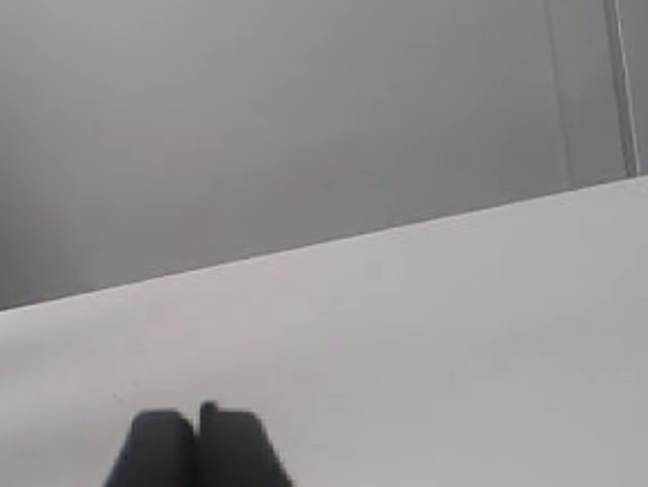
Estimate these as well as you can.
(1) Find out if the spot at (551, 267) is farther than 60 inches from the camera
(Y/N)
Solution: N.
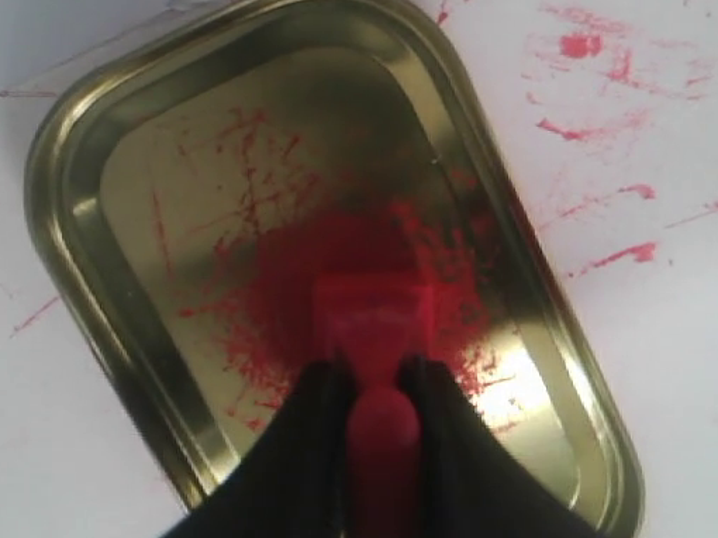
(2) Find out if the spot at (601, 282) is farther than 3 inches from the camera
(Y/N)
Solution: Y.
